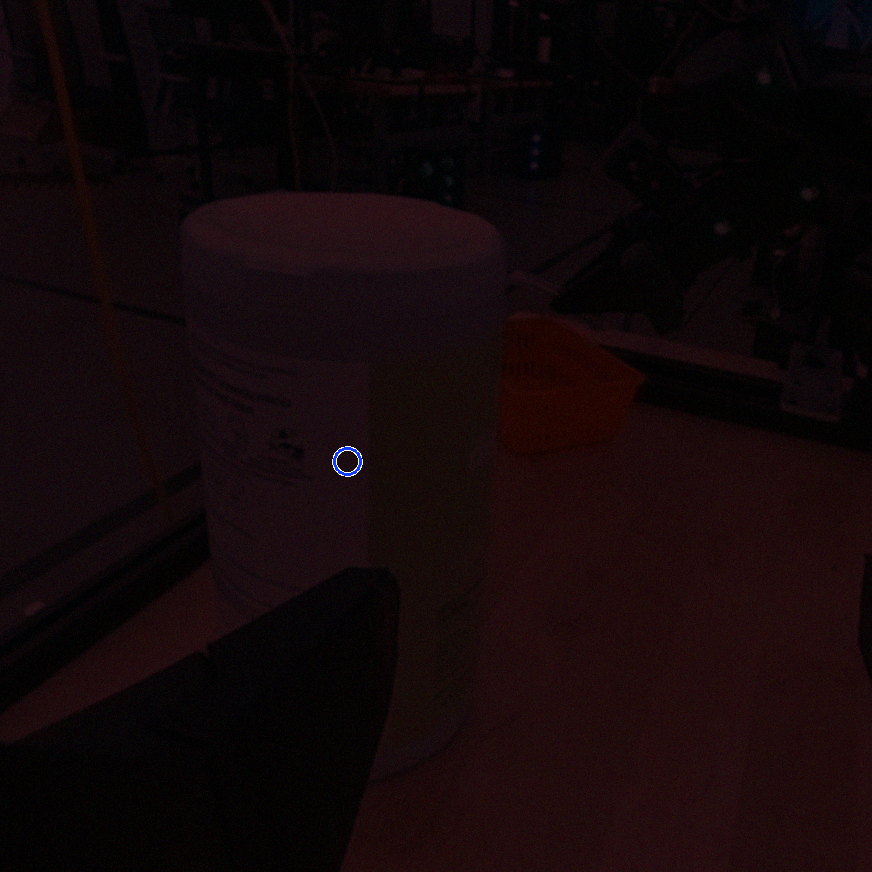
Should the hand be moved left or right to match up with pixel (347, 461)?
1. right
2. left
2
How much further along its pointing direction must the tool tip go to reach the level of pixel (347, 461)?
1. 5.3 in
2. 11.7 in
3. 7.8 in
1
